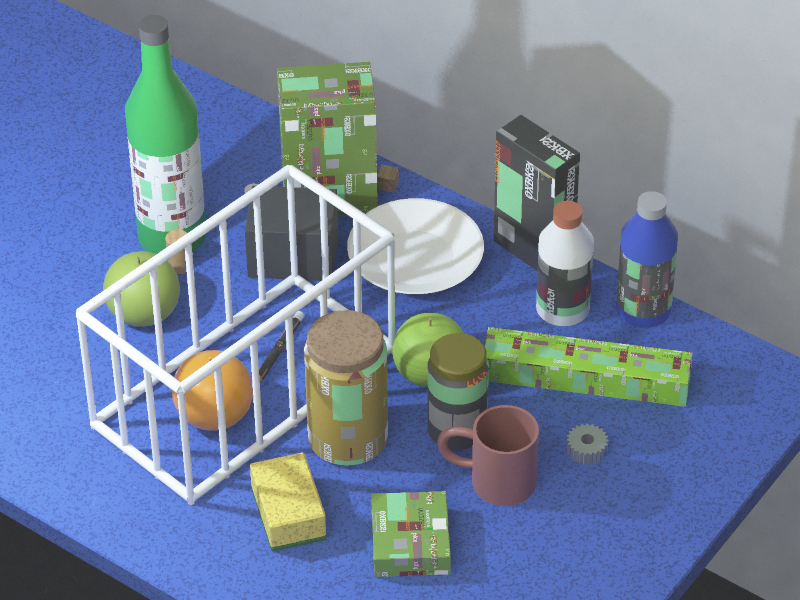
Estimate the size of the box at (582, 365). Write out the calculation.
Actual span ≈ 21.0 cm
Opposite edges: (487, 354), (689, 379)
Span in the image = √((689 - 487)² + (379 - 354)²) = 204 px
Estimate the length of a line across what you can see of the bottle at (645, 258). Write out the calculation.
Actual span ≈ 5.9 cm
Opposite edges: (619, 257), (675, 261)
Span in the image = √((675 - 619)² + (261 - 257)²) = 56 px
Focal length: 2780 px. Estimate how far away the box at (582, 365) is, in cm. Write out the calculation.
Depth = focal length · actual span / span in the image = 2780 · 21.0 / 204 = 286.2 cm
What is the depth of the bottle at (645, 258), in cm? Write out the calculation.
Depth = focal length · actual span / span in the image = 2780 · 5.9 / 56 = 292.9 cm
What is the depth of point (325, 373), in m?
2.748
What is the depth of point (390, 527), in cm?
274.8
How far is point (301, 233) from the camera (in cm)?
297.9
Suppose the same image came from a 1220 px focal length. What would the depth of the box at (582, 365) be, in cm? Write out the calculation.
Depth = focal length · actual span / span in the image = 1220 · 21.0 / 204 = 125.6 cm
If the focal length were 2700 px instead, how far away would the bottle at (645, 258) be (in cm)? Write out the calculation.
Depth = focal length · actual span / span in the image = 2700 · 5.9 / 56 = 284.5 cm
